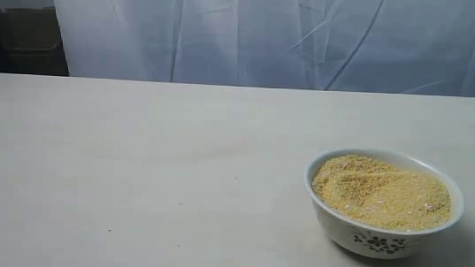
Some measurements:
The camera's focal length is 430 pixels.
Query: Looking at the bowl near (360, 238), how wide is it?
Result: The estimated width of the bowl near (360, 238) is 11.7 cm.
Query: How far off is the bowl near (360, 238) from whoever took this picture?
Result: The z-distance from the camera to the bowl near (360, 238) is 32.8 cm.
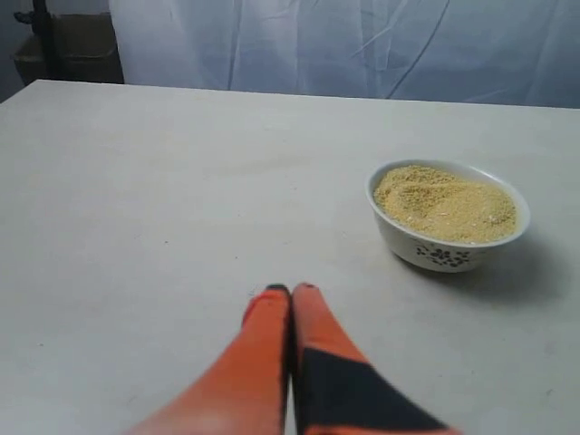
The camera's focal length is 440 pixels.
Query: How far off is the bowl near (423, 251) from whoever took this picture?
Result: The z-distance from the camera to the bowl near (423, 251) is 32.8 cm.
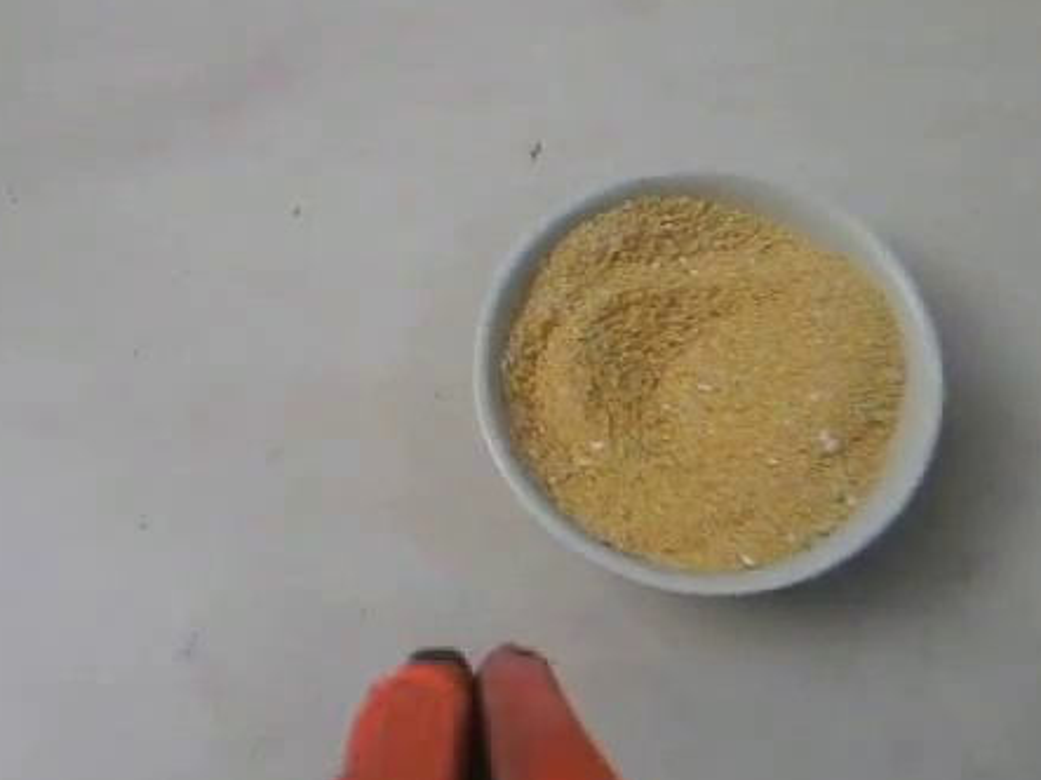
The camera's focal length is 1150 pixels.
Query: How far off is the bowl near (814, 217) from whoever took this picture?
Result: The z-distance from the camera to the bowl near (814, 217) is 33.5 cm.
